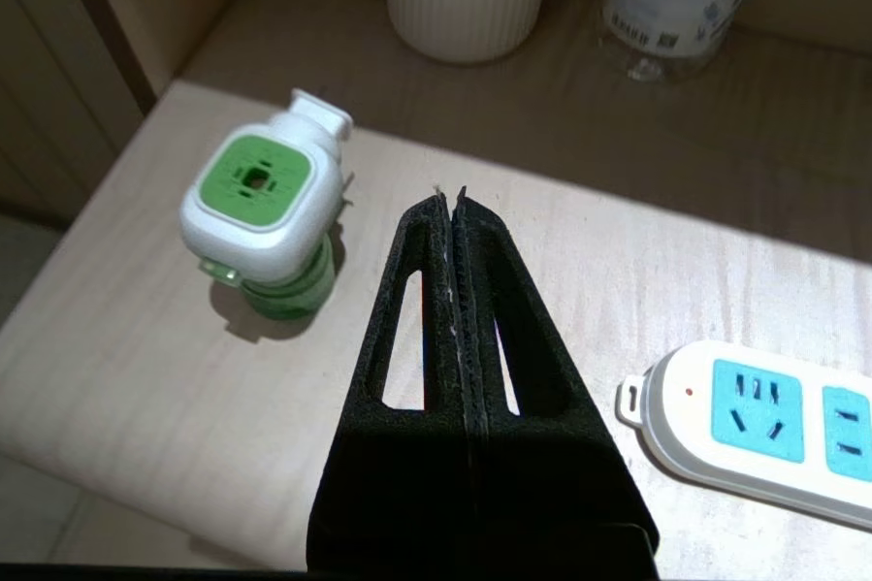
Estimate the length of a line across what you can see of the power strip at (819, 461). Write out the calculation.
Real span ≈ 5.5 cm
Opposite edges: (805, 512), (844, 373)
Apparent span = √((844 − 805)² + (512 − 373)²) = 144 px
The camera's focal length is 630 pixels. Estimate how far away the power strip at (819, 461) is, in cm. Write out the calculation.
Depth = focal length × real span ÷ apparent span = 630 × 5.5 ÷ 144 = 24.1 cm
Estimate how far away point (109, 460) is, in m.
0.27
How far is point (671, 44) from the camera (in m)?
0.34
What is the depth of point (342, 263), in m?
0.31
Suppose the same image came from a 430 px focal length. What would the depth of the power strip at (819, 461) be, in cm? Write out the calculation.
Depth = focal length × real span ÷ apparent span = 430 × 5.5 ÷ 144 = 16.4 cm
